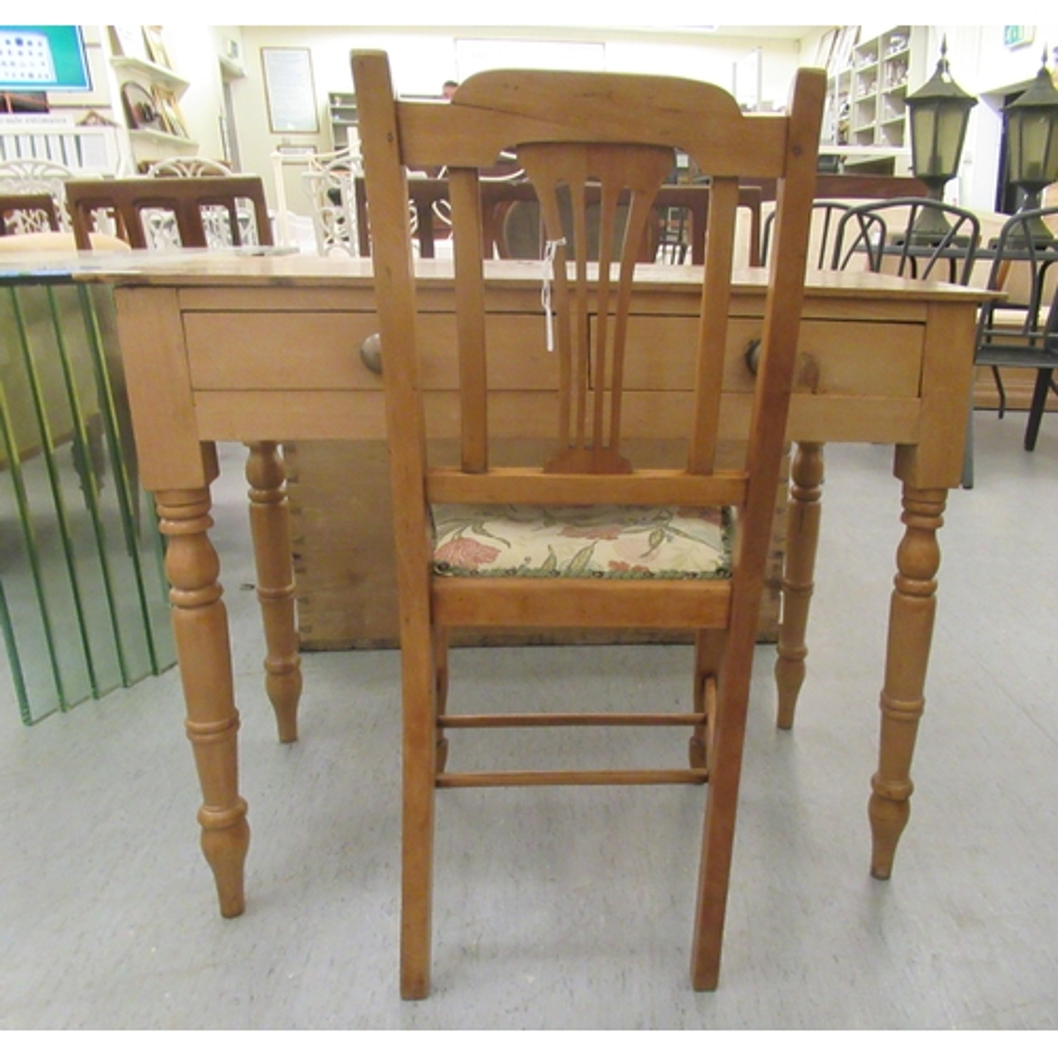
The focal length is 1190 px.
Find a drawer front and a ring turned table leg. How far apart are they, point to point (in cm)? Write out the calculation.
Drawer front: at (341, 354), depth ≈ 139.0 cm
Ring turned table leg: at (206, 686), depth ≈ 148.9 cm
Offset across the image ≈ 44.1 cm
Depth offset = 148.9 − 139.0 = 9.9 cm
Straight-line distance = √(offset across the image² + depth offset²) = √(44.1² + 9.9²) = 45.2 cm
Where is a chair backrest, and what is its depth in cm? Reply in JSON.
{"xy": [578, 288], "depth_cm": 121.9}
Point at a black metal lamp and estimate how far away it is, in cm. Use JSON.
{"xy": [938, 138], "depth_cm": 368.6}
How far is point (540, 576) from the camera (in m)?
1.35
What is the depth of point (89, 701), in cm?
208.7
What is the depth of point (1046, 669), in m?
2.18
